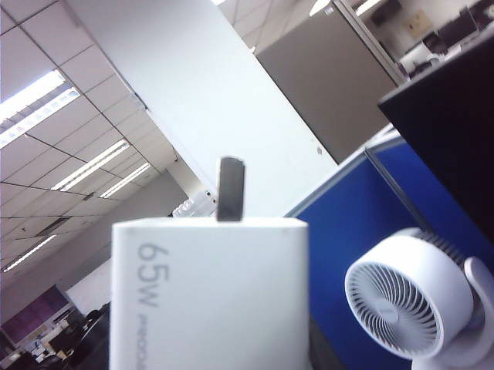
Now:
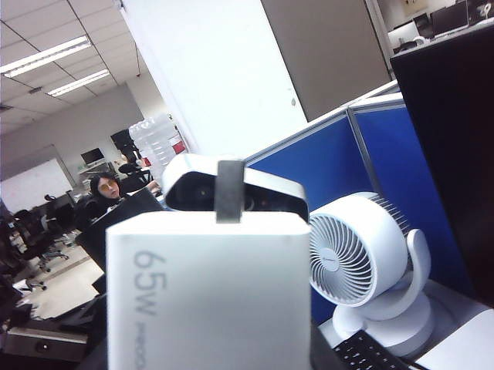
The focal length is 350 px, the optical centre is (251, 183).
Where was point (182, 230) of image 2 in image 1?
moved
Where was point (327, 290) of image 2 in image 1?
[395, 345]
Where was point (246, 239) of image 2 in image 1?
moved
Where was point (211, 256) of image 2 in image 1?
moved
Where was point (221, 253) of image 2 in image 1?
moved
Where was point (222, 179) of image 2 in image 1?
moved
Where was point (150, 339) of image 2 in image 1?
moved
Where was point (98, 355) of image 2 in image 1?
on the gripper
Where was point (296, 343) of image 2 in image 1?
moved
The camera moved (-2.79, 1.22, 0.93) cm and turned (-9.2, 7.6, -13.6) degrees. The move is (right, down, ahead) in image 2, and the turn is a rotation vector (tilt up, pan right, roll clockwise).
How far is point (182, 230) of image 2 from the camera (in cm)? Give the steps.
In image 1: it moved, so can't triangulate
Estimated depth ≈ 7.5 cm
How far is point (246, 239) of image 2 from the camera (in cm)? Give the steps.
In image 1: it moved, so can't triangulate
Estimated depth ≈ 7.6 cm
